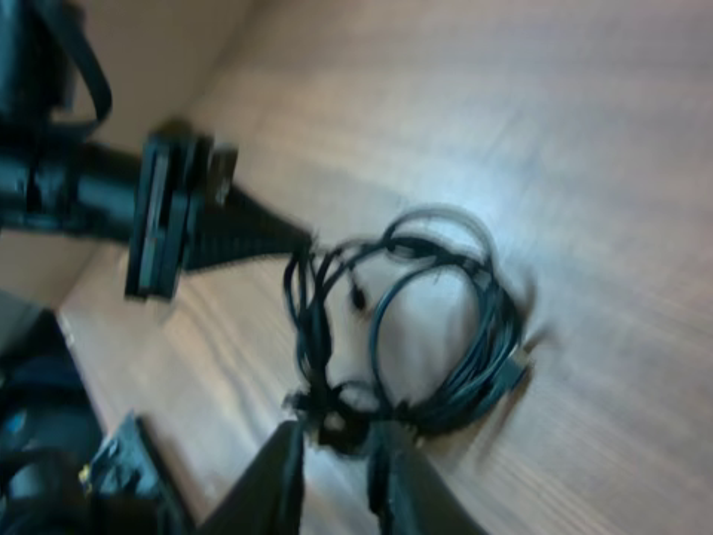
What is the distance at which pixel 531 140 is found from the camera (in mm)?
389

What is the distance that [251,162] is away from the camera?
625mm

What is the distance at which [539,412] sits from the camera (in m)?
0.30

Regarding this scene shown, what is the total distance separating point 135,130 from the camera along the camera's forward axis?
799 mm

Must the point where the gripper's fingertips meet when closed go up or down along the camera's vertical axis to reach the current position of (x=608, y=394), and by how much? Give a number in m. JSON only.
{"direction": "down", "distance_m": 0.040}

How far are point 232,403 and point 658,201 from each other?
393mm

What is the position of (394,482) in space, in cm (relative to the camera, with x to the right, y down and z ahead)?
(0.5, 3.1, 7.0)

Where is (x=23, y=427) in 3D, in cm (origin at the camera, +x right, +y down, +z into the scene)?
(-126.4, 60.5, 177.3)

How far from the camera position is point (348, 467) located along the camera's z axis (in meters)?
0.36

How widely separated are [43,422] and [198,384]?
1.69 meters

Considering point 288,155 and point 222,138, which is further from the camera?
point 222,138

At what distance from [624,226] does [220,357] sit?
38.8 cm

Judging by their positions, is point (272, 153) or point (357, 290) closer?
point (357, 290)

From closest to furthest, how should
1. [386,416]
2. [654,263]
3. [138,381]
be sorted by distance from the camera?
[654,263], [386,416], [138,381]

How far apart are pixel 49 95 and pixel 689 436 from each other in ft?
1.25

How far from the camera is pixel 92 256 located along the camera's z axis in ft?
2.69

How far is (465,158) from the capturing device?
420 millimetres

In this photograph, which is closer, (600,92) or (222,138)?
(600,92)

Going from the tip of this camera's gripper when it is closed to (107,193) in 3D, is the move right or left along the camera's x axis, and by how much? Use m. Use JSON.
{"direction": "left", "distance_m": 0.131}

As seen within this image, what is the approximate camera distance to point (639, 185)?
1.063ft

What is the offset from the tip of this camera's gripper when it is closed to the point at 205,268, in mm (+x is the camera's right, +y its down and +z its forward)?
(-85, -34, 182)

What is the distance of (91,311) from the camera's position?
0.73 m

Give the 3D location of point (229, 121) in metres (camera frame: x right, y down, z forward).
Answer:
(-0.190, -0.219, 0.714)

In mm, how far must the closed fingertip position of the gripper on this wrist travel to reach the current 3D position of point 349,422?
250

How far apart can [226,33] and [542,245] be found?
723mm

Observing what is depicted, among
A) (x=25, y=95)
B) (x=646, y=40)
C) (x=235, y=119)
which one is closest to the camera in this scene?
(x=25, y=95)

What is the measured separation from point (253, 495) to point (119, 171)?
241 mm
